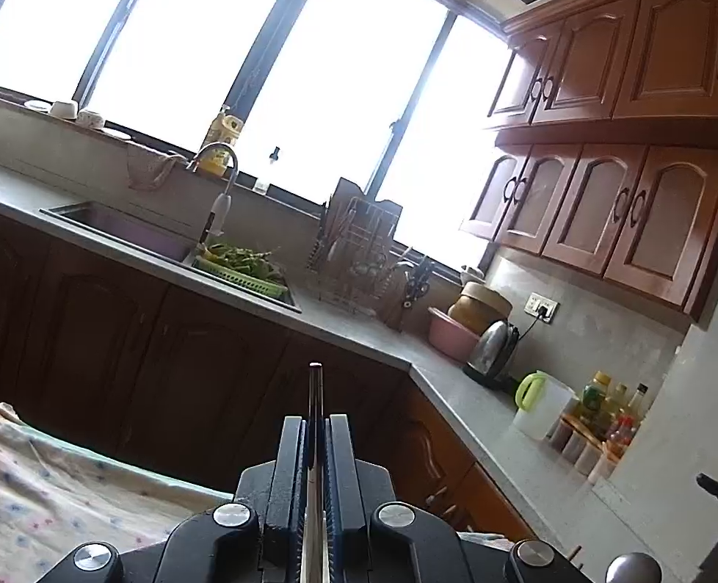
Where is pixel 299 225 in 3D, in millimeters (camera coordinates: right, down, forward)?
(-225, -253, 1699)

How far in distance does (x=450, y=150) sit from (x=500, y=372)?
1.069m

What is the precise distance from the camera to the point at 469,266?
79.41 inches

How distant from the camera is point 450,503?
0.909 metres

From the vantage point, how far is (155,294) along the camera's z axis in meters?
1.107

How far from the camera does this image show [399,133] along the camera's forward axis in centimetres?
193.5

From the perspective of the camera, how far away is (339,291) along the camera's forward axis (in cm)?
166.0

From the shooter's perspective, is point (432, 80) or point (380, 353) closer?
point (380, 353)

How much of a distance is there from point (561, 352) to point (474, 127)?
3.667 feet

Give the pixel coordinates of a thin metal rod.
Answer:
(312, 566)

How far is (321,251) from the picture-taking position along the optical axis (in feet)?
5.229

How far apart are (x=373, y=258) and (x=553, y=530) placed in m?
1.153

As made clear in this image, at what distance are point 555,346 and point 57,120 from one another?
2092mm

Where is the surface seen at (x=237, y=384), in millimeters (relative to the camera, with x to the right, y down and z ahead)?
(-342, 262, 1232)

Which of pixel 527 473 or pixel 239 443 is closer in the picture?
pixel 527 473

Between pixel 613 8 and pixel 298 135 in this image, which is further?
pixel 298 135

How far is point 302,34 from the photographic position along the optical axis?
1.745 metres

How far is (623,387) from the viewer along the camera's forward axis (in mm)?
1171
